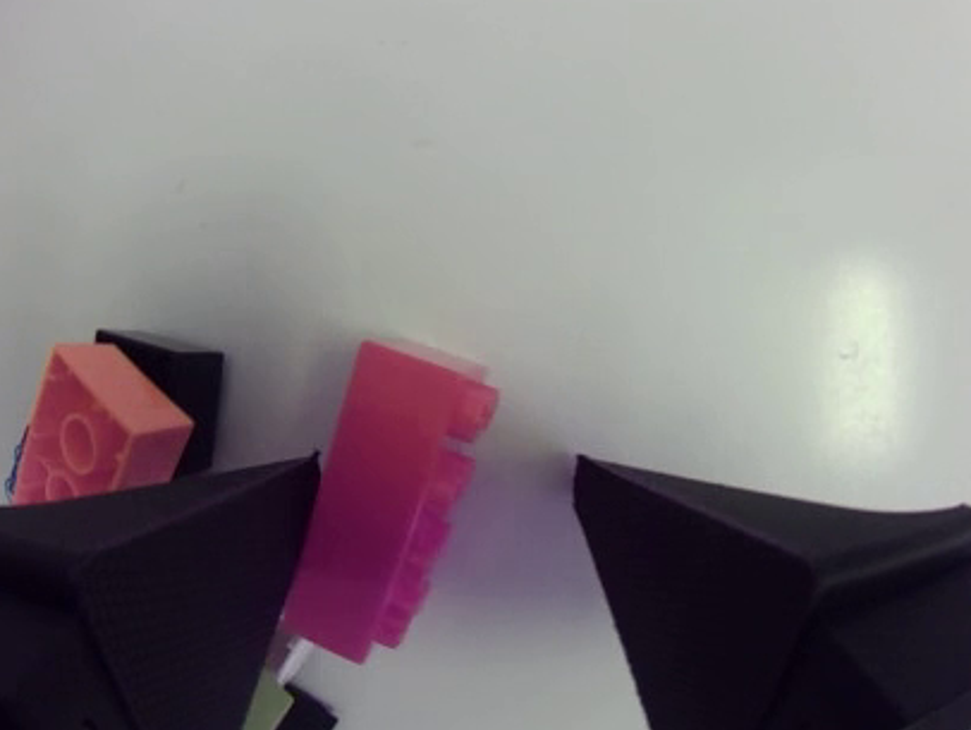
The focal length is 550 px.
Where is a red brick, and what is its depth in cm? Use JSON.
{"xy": [393, 501], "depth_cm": 9.5}
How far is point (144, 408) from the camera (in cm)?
10.0
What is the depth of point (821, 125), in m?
0.105
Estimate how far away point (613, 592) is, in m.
0.096
